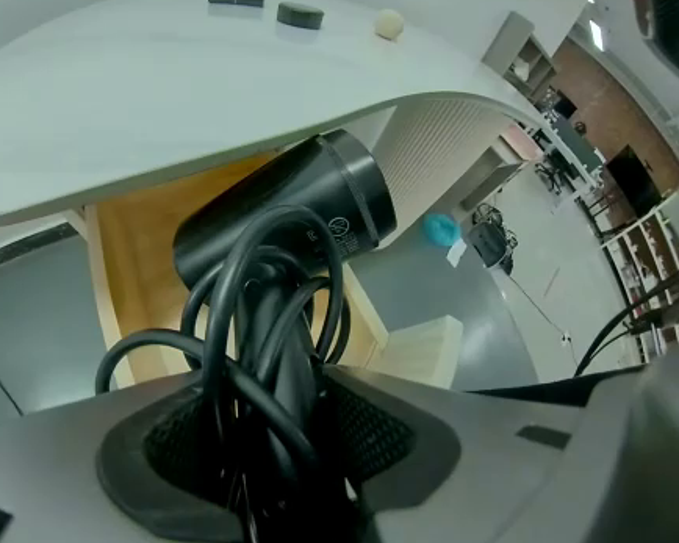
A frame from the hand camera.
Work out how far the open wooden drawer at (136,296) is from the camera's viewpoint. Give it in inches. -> Its depth is about 7.4 in.
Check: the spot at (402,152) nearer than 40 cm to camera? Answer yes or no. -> no
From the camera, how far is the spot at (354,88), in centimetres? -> It's roughly 13.5 cm from the lens.
